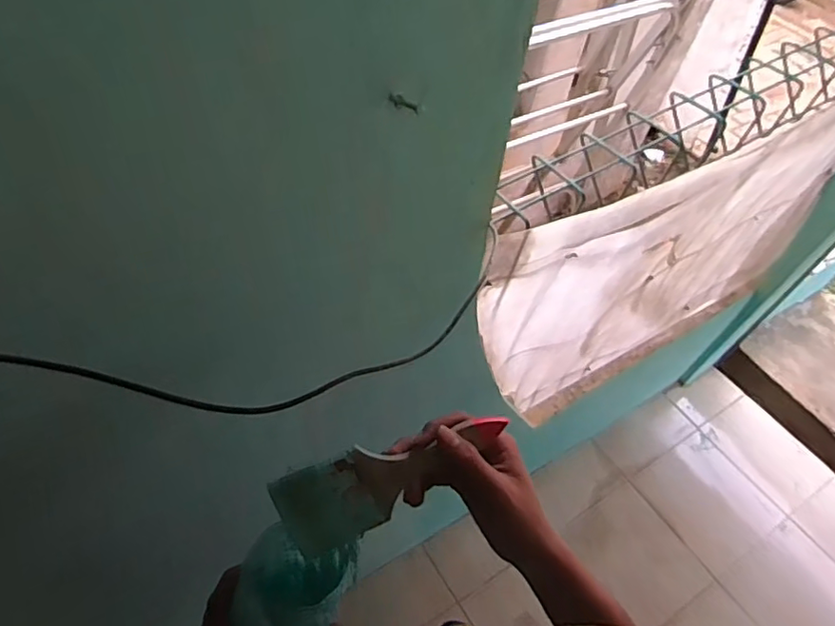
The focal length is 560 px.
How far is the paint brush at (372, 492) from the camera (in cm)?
44.5
